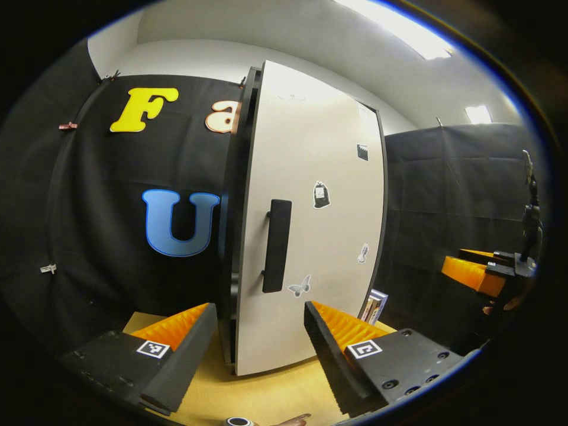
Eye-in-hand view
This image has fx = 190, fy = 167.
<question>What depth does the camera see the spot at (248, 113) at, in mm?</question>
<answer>About 316 millimetres</answer>
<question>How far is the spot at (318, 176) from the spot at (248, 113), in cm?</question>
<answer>About 19.6 centimetres</answer>
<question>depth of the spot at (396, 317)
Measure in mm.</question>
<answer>About 924 millimetres</answer>
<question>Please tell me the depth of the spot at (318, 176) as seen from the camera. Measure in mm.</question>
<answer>About 357 millimetres</answer>
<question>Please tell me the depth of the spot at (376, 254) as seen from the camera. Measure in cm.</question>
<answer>About 43.6 centimetres</answer>
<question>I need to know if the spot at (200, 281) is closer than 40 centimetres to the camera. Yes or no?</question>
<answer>No</answer>
